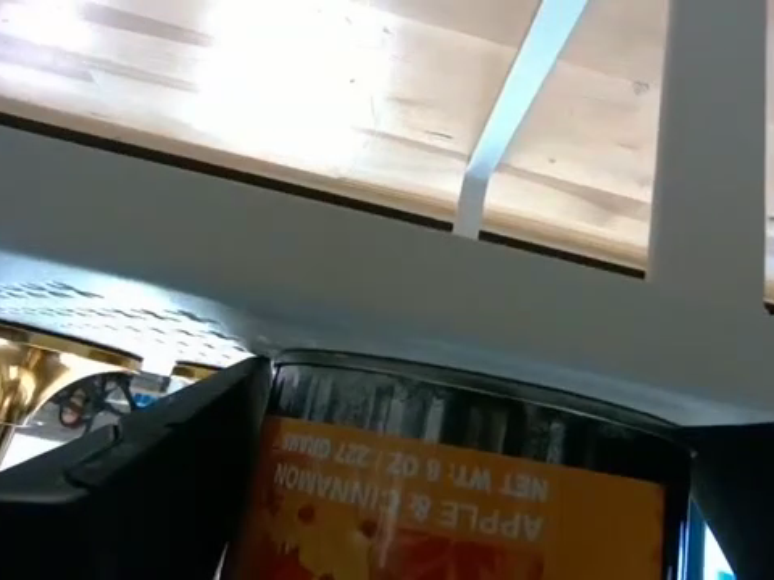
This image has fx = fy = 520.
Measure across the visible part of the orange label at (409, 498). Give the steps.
Actual span ≈ 5.8 cm
Edge pixels: (255, 498), (663, 498)
Apparent span = 663 − 255 = 408 px
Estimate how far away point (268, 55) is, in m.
0.248
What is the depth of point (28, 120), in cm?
36.4
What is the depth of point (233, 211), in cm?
6.3
